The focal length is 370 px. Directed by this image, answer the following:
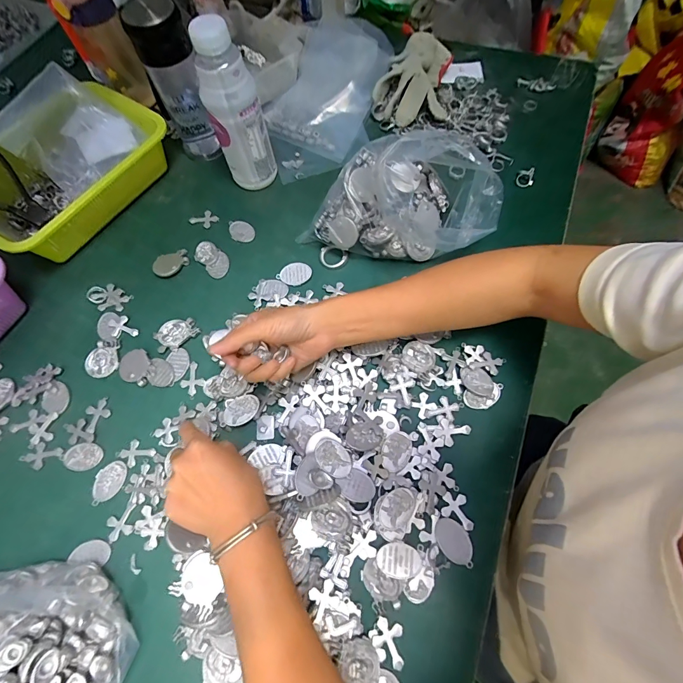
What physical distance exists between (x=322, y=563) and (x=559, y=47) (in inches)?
66.47

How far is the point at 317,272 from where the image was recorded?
481 mm

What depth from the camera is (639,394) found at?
0.241m

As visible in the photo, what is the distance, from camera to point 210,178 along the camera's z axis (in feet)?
1.843

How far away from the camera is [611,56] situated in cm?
117.9

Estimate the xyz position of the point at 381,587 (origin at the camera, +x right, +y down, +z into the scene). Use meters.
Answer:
(0.037, 0.229, 0.340)

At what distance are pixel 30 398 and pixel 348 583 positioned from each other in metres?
0.412

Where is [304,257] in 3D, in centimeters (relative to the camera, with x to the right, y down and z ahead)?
(-5.0, -11.4, 49.5)

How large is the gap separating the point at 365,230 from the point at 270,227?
0.149 metres

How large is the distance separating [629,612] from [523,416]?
8.88 inches

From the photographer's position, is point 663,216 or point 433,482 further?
point 663,216

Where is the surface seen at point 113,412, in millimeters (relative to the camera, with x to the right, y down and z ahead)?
(-263, 82, 422)

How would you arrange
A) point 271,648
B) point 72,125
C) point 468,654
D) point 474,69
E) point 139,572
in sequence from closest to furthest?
point 271,648 → point 468,654 → point 139,572 → point 72,125 → point 474,69

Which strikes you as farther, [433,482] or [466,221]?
[466,221]

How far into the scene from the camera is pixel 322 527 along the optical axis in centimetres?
34.8

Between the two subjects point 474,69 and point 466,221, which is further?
point 474,69

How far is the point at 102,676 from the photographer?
31.1 centimetres

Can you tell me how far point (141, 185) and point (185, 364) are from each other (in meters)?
0.296

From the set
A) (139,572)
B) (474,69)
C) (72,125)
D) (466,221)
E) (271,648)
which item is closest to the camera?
(271,648)

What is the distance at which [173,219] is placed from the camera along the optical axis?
53.0 cm

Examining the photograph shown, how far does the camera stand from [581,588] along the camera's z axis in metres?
0.210

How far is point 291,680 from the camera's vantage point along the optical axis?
23.6 centimetres

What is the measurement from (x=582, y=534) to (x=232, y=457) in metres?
0.268
